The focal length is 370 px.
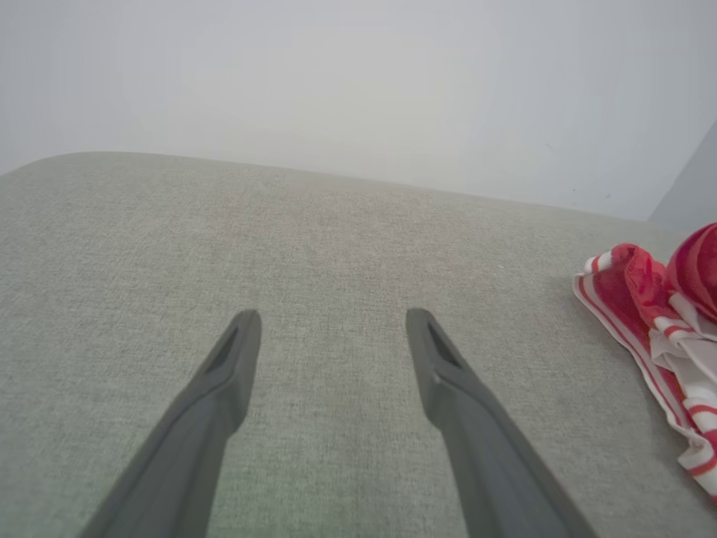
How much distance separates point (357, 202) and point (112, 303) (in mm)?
208

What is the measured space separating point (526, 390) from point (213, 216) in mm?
245

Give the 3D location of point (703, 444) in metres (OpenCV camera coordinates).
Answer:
(0.155, 0.079, 0.166)

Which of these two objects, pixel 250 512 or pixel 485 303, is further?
pixel 485 303

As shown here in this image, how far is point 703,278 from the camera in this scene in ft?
0.603

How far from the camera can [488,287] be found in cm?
25.1

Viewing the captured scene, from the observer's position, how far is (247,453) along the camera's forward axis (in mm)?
152

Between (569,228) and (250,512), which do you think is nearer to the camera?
(250,512)

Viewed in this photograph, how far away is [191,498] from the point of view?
0.200 feet

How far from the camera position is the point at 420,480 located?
0.503 ft

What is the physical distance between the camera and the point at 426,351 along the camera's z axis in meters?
0.087

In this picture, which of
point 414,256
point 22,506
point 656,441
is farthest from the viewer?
point 414,256

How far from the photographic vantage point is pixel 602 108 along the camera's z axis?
22.56 inches

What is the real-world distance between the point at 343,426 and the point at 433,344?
0.095 metres

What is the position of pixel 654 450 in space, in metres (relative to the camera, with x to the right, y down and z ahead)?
(0.143, 0.087, 0.179)

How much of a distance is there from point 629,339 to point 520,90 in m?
0.463

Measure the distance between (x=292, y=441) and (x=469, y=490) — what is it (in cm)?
10.9

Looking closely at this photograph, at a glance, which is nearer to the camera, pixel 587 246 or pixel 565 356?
pixel 565 356

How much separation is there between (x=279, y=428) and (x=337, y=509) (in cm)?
4.0

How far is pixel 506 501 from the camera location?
0.058m

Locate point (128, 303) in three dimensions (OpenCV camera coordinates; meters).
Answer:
(-0.131, 0.020, 0.203)

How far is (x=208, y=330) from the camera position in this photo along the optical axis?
0.195 m

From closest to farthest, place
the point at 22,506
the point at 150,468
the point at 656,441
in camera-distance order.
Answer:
1. the point at 150,468
2. the point at 22,506
3. the point at 656,441
